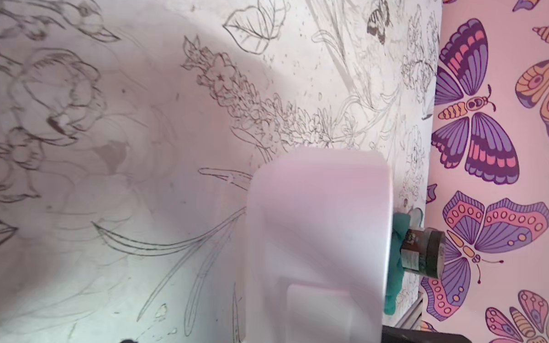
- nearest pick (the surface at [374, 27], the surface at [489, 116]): The surface at [374, 27].
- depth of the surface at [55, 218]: 114 mm.
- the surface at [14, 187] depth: 104 mm.
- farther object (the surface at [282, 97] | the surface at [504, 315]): The surface at [504, 315].
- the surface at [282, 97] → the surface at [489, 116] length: 585 mm.
